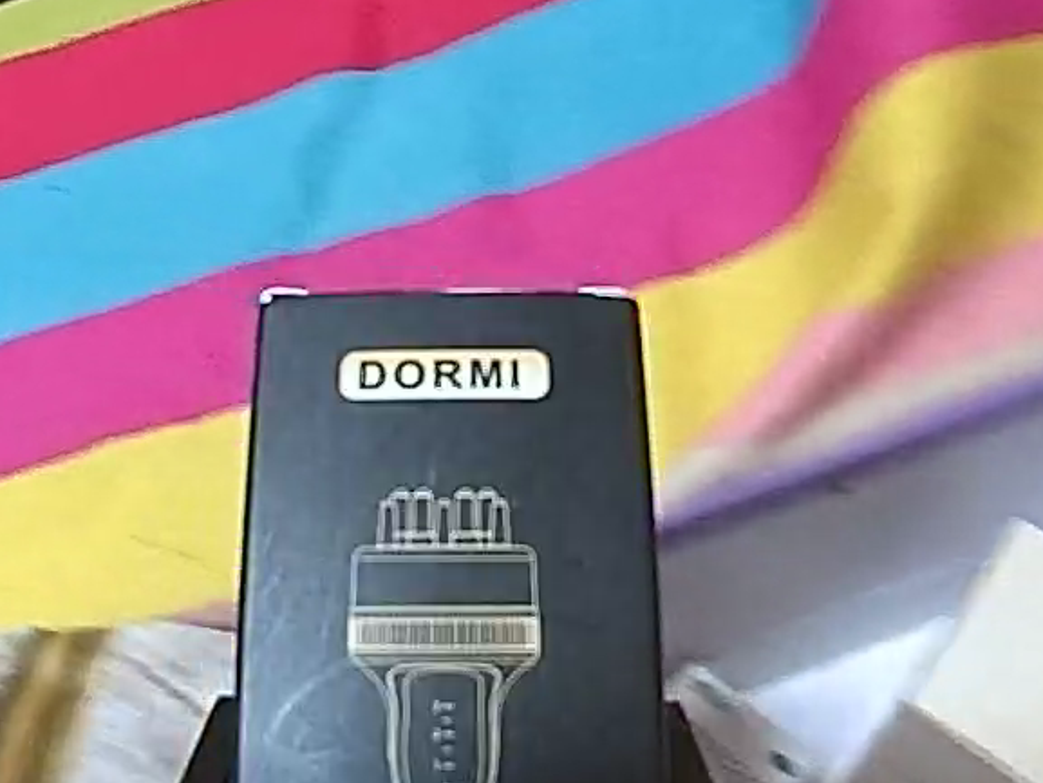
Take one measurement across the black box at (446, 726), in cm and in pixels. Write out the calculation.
True size ~ 3.6 cm
Edge pixels: (241, 725), (662, 728)
Size in the image = sqrt((662 - 241)**2 + (728 - 725)**2) = 421 px
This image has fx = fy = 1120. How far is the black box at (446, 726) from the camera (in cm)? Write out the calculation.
Distance from the camera = focal length * true size / size in the image = 1120 * 3.6 / 421 = 9.6 cm
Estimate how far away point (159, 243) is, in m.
0.28
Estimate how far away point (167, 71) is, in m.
0.32
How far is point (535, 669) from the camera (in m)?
0.09
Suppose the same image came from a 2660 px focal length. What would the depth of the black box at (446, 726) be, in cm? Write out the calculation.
Distance from the camera = focal length * true size / size in the image = 2660 * 3.6 / 421 = 22.7 cm
